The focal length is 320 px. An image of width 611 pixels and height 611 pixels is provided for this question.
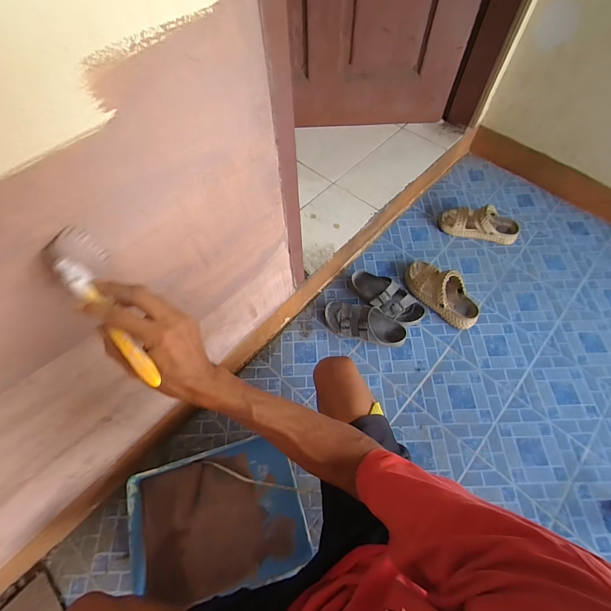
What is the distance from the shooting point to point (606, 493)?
2.578 ft

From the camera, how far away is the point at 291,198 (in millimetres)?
614

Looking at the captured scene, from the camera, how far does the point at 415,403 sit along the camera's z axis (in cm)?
86.5

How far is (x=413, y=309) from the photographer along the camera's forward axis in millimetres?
954

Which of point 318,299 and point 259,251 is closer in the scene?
point 259,251

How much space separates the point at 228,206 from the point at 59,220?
0.227 metres

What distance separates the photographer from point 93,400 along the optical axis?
0.535m

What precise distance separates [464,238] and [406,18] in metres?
0.709

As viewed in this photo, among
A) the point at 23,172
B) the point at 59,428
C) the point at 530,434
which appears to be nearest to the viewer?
the point at 23,172

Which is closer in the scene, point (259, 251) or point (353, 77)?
point (259, 251)

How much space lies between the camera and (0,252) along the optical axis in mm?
303

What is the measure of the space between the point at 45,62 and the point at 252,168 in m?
0.268

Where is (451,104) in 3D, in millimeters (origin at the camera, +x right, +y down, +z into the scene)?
(539, -739, 1162)

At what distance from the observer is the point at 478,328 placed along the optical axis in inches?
37.54

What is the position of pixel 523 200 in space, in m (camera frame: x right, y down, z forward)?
(0.828, -0.400, 1.196)

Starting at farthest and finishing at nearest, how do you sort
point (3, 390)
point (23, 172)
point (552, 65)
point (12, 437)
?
point (552, 65)
point (12, 437)
point (3, 390)
point (23, 172)

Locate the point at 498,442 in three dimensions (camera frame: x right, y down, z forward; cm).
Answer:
(50.6, 35.8, 82.7)

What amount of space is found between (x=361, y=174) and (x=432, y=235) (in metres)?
0.336

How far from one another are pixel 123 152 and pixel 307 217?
723 mm

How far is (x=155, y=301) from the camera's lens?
0.322 metres

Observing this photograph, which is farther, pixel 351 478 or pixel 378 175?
pixel 378 175

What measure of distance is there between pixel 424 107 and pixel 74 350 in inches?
51.86

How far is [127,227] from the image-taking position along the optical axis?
1.282 feet
